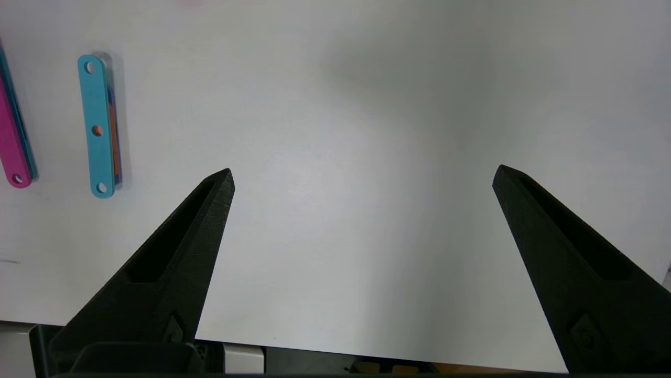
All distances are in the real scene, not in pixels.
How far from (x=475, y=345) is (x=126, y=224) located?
35.8 centimetres

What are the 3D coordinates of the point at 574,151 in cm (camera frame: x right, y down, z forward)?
(19.5, -3.5, 28.1)

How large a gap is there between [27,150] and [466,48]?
0.386 m

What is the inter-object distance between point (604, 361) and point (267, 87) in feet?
0.870

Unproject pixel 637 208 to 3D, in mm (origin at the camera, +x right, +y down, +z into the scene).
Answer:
(258, 13, 291)

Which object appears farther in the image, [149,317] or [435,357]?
[435,357]

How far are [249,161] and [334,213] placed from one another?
87 mm

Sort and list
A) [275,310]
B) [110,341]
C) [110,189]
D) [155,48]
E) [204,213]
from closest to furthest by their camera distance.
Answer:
[110,341]
[204,213]
[155,48]
[110,189]
[275,310]

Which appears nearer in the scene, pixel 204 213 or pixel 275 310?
pixel 204 213

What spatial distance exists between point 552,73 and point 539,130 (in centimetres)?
4.4

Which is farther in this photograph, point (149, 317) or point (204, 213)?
point (204, 213)

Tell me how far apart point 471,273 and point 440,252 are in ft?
0.120

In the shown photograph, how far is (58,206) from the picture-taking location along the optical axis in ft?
1.039

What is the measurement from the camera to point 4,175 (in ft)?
1.022

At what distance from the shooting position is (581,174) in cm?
28.5

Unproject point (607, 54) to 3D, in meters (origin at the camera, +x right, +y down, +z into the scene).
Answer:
(0.207, -0.107, 0.260)

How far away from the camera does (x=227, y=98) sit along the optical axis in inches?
11.10

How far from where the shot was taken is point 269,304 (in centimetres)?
33.4

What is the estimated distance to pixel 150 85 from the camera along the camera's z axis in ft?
0.926

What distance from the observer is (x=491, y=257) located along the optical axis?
310 mm

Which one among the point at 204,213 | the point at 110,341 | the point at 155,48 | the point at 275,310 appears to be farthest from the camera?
the point at 275,310

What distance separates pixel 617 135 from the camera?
0.276 meters

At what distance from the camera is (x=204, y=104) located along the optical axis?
284 millimetres
